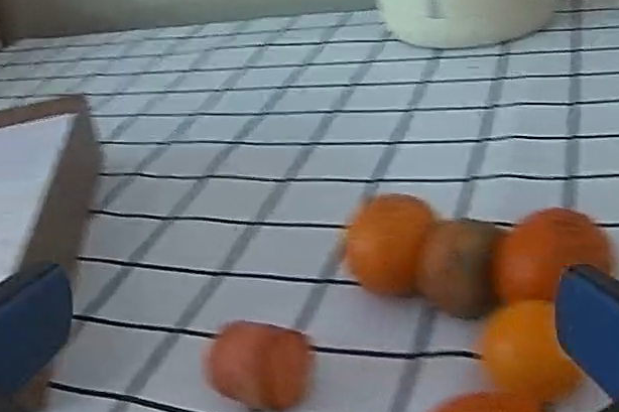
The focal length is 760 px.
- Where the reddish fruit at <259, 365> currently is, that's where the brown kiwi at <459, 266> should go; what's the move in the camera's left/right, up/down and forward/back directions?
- 6.6cm left, 2.7cm down, 2.2cm back.
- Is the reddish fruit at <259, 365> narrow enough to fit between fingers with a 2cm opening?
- No.
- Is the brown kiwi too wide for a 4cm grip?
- No.
